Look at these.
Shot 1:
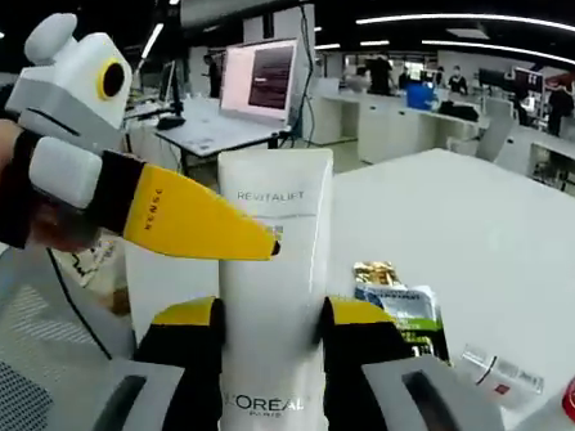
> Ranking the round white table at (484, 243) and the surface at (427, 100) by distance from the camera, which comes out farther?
the surface at (427, 100)
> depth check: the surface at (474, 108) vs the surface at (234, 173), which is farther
the surface at (474, 108)
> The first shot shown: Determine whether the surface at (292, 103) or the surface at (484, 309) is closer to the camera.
the surface at (484, 309)
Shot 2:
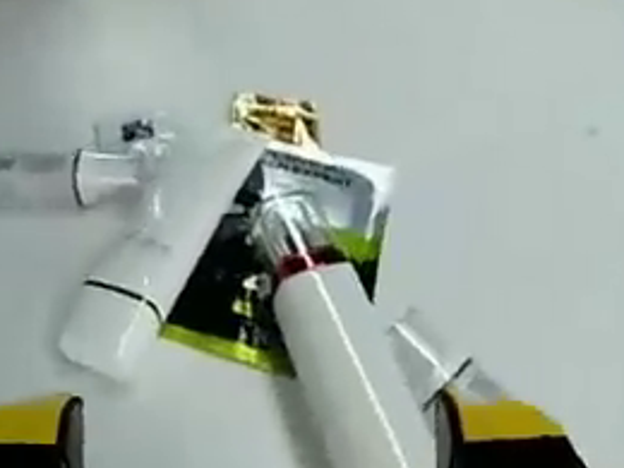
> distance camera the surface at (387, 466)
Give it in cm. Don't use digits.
nineteen centimetres
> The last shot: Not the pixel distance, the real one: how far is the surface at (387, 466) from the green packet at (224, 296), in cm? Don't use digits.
thirteen centimetres
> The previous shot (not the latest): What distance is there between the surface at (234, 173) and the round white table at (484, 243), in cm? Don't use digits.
fifty-two centimetres
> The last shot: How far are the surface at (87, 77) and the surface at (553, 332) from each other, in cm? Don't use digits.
thirty-nine centimetres
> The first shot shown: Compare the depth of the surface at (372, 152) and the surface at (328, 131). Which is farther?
the surface at (328, 131)
